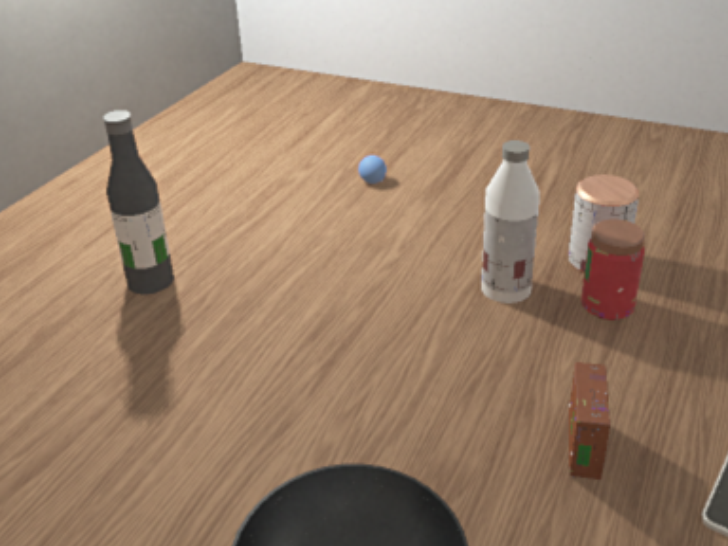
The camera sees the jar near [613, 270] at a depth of 926 mm.
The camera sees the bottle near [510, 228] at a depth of 944 mm.
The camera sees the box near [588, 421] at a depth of 744 mm.
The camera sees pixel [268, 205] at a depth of 1216 mm.
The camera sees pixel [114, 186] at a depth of 963 mm.
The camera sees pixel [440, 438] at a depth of 830 mm.
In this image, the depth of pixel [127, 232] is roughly 991 mm.
